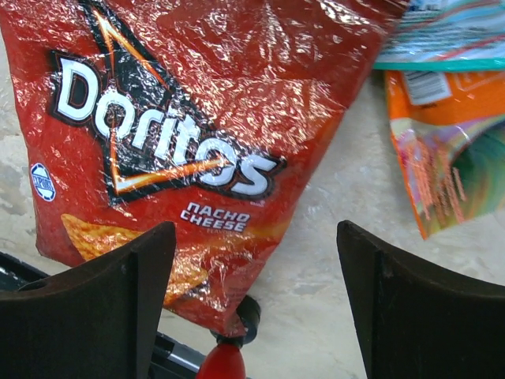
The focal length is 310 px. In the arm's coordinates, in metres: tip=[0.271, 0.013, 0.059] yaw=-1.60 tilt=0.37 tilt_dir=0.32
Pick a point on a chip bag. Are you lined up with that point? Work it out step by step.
Chip bag: pixel (192, 114)
Where the gripper would land: (259, 209)
Error right in the picture ≈ -0.031 m
Error up in the picture ≈ 0.048 m
Picture right, in the arm's axes = (cos(yaw), sin(yaw)) = (cos(-1.60), sin(-1.60)) = (-0.029, -1.000)
Picture up, in the arm's axes = (-sin(yaw), cos(yaw)) = (1.000, -0.029)
Move = error right * picture right + error up * picture up = -0.031 * (-0.029, -1.000) + 0.048 * (1.000, -0.029) = (0.049, 0.030) m
Target = tip + move = (0.271, 0.013) + (0.049, 0.030) = (0.320, 0.043) m
Length of the move = sqrt(0.049^2 + 0.030^2) = 0.057 m
Lined up (within 0.02 m)? 0.057 >= 0.02, so no
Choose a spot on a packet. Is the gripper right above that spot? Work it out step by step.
Packet: pixel (447, 116)
Where the gripper would land: (259, 209)
Error right in the picture ≈ 0.084 m
Error up in the picture ≈ 0.049 m
Picture right, in the arm's axes = (cos(yaw), sin(yaw)) = (cos(-1.60), sin(-1.60)) = (-0.029, -1.000)
Picture up, in the arm's axes = (-sin(yaw), cos(yaw)) = (1.000, -0.029)
Move = error right * picture right + error up * picture up = 0.084 * (-0.029, -1.000) + 0.049 * (1.000, -0.029) = (0.047, -0.085) m
Target = tip + move = (0.271, 0.013) + (0.047, -0.085) = (0.318, -0.072) m
Length of the move = sqrt(0.047^2 + (-0.085)^2) = 0.097 m
Lined up (within 0.02 m)? 0.097 >= 0.02, so no
